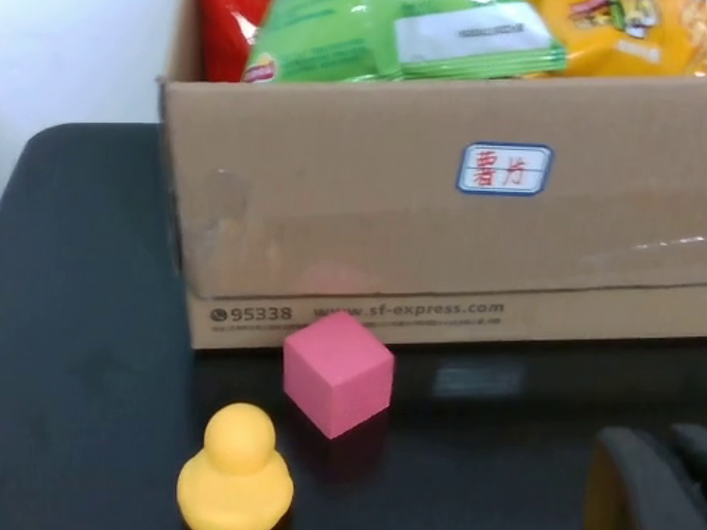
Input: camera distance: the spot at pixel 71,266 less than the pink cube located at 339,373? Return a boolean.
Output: False
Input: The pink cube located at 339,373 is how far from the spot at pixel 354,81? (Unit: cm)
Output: 12.4 cm
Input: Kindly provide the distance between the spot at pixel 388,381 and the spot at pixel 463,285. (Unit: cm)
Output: 5.9 cm
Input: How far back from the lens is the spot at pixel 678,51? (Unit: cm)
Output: 39.0 cm
